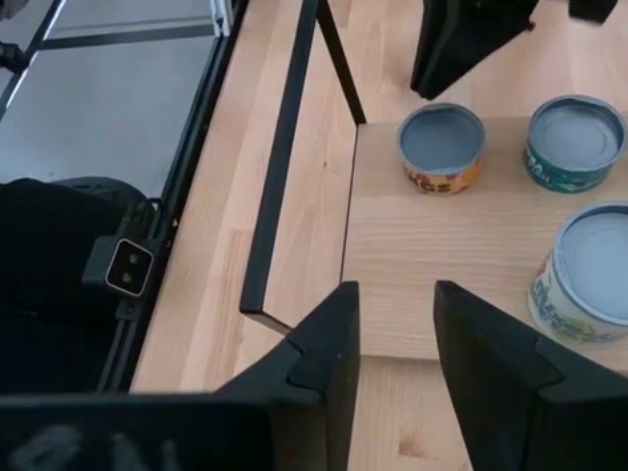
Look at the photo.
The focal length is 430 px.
Measuring in pixels up from the bottom edge of the photo, is the black bar at pixel <325, 12> at a lesser height than the can at pixel <618, 277>? -> no
Which direction should the can at pixel <618, 277> be nudged, left or right, to bring it sideways toward the black bar at pixel <325, 12> in the picture? -> left
Suppose another picture is butted against this photo's right edge. Is the teal tin at pixel <579, 129> nearer that shared border than the opposite edge? -> yes
If the gripper must move toward the can at pixel <618, 277>, should it shift right or left in the camera image? -> right
